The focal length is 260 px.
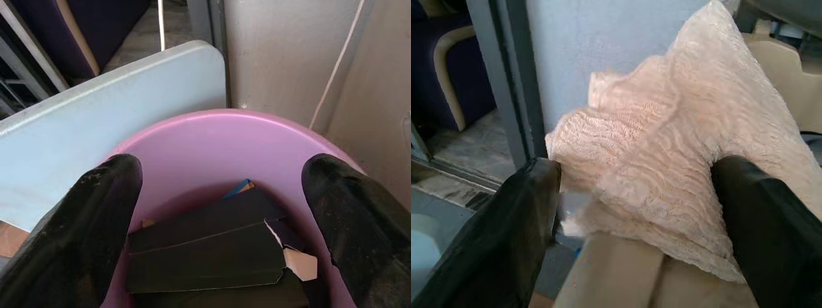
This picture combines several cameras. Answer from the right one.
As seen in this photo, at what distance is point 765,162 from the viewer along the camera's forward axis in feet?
0.320

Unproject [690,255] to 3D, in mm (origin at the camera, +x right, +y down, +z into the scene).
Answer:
(24, 33, 82)

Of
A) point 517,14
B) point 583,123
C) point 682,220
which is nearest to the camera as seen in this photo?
point 682,220

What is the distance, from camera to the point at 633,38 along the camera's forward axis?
0.438 meters

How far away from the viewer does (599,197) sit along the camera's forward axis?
92 mm

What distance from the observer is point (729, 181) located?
8.3 cm

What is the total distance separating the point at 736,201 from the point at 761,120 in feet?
0.141

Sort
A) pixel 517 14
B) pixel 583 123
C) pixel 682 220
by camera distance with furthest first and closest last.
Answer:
1. pixel 517 14
2. pixel 583 123
3. pixel 682 220

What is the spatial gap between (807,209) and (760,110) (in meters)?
0.054

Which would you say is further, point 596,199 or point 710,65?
point 710,65

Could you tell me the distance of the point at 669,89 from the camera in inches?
4.15

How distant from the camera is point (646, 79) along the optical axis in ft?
0.360

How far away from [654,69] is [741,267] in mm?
82

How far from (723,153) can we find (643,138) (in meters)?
0.030

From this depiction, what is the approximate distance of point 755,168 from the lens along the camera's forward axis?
8.2cm

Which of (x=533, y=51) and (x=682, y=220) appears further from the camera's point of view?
(x=533, y=51)

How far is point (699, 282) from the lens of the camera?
0.088 metres

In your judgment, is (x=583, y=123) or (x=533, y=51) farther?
(x=533, y=51)

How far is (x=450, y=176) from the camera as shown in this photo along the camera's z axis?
1.246m

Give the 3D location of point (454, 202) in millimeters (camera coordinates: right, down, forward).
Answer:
(-709, 222, 1136)

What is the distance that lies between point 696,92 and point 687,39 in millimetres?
35

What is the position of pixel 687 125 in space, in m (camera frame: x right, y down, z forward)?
(0.027, -0.010, 0.097)

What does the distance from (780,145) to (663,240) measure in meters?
0.062
